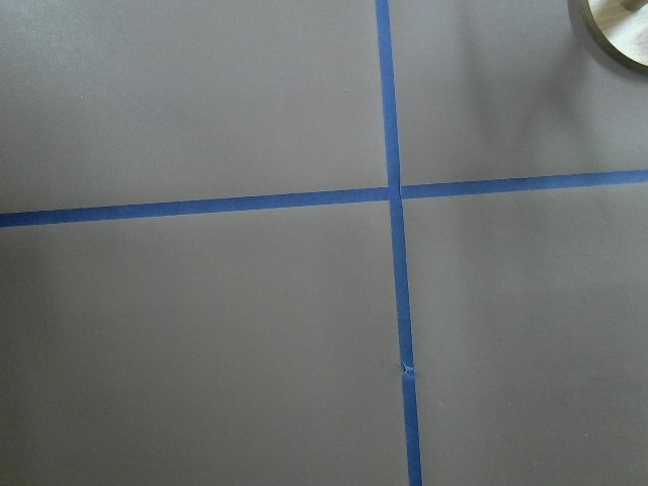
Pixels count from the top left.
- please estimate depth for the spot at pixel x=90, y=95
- The spot at pixel x=90, y=95 lies at roughly 13.6 inches from the camera.
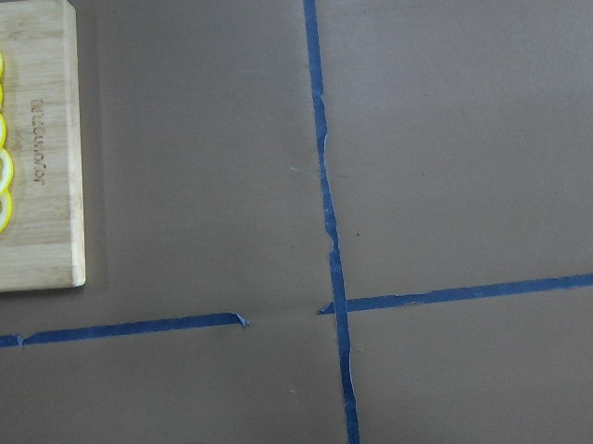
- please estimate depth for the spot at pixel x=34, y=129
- The spot at pixel x=34, y=129 lies at roughly 13.8 inches from the camera.
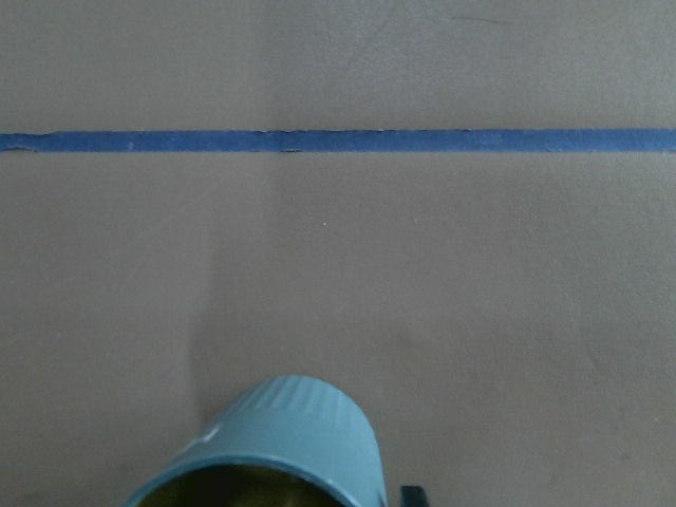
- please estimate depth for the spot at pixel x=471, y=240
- The spot at pixel x=471, y=240 lies at roughly 8.6 inches from the camera.
